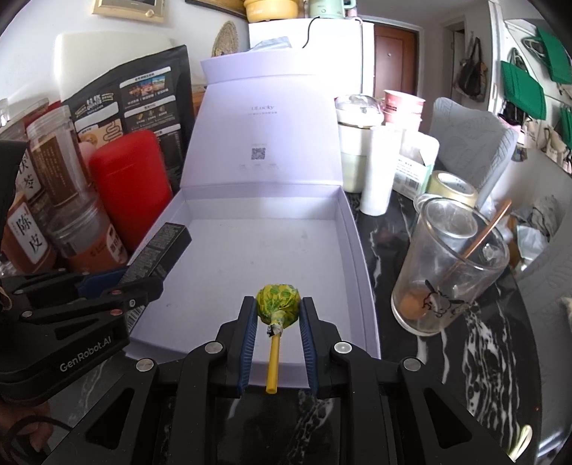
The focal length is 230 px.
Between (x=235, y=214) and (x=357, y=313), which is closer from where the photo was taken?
(x=357, y=313)

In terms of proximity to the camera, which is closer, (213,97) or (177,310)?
(177,310)

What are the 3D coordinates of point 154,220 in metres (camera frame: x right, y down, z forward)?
(-0.169, -0.017, 0.263)

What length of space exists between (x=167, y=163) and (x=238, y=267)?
21.3cm

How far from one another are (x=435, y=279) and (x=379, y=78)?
3.84 meters

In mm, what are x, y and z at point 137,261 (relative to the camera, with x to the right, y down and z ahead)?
(-118, 22, 155)

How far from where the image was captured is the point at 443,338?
17.5 centimetres

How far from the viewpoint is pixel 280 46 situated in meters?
0.41

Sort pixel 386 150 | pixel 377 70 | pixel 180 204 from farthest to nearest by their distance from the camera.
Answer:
pixel 377 70 → pixel 180 204 → pixel 386 150

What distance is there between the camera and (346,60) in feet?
2.30

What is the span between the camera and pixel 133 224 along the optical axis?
9.70 inches

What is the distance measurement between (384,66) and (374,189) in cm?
369.1

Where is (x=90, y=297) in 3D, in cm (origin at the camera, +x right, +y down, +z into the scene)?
(-14.0, 4.5, 11.6)

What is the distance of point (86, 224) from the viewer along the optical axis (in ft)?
0.58

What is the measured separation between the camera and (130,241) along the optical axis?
261 mm

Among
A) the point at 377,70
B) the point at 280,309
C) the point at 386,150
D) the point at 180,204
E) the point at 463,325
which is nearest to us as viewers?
the point at 280,309

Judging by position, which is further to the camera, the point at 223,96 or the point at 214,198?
the point at 223,96

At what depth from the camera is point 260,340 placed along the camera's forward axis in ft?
0.62

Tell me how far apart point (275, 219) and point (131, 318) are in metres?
0.23

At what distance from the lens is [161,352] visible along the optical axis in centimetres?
13.2

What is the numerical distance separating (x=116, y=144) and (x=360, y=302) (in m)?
0.32

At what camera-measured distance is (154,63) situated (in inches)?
9.53

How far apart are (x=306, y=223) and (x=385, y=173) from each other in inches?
5.27
